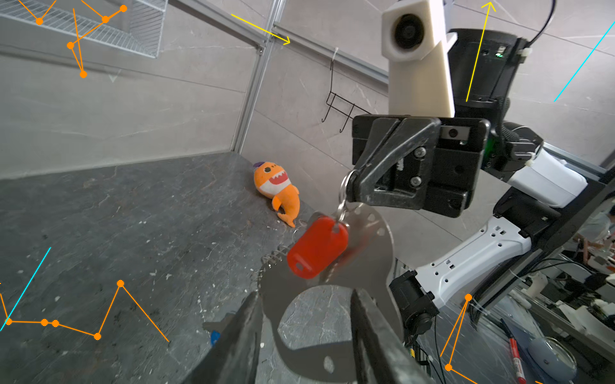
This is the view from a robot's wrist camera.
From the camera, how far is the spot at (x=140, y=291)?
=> 0.351m
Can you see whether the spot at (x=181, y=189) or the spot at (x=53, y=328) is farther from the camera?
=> the spot at (x=181, y=189)
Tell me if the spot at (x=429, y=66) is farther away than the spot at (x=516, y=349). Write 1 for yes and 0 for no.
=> 0
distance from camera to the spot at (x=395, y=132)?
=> 0.152m
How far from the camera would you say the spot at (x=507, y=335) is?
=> 0.660m
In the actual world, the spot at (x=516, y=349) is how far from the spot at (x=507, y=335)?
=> 0.062m
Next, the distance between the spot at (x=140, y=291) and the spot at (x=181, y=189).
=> 0.290m
